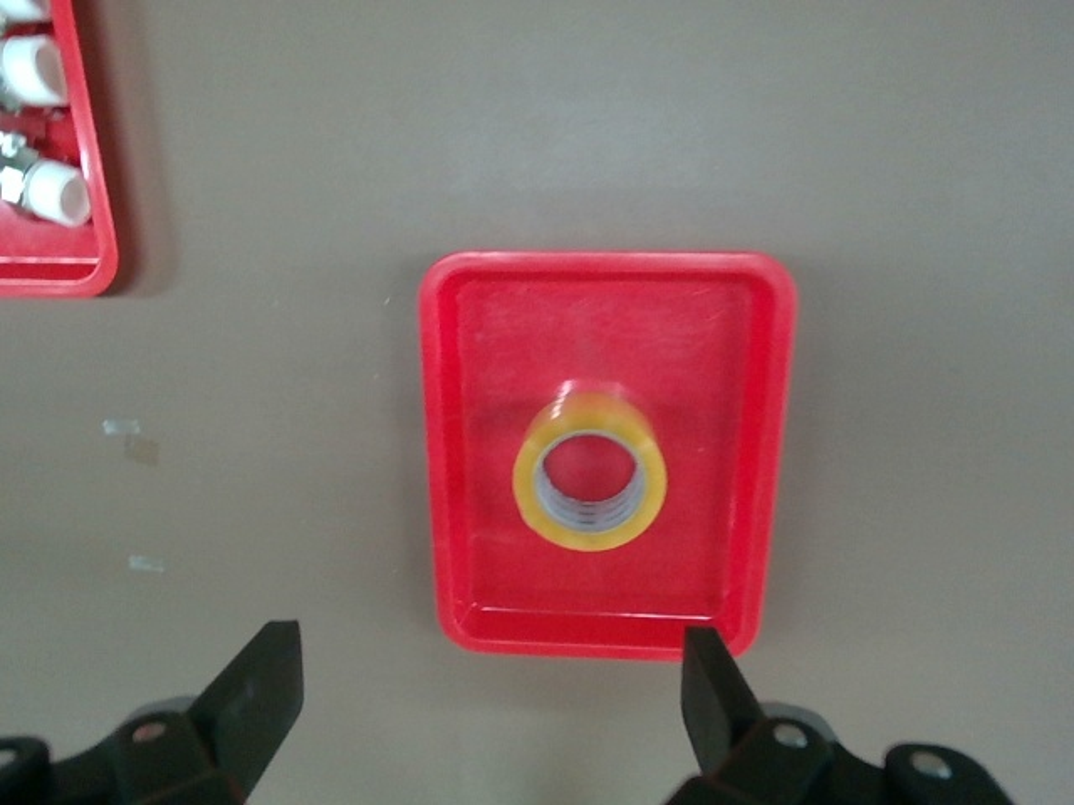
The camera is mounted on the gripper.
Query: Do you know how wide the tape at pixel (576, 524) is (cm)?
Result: 11.0 cm
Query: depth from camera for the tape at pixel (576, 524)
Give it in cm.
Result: 49.6 cm
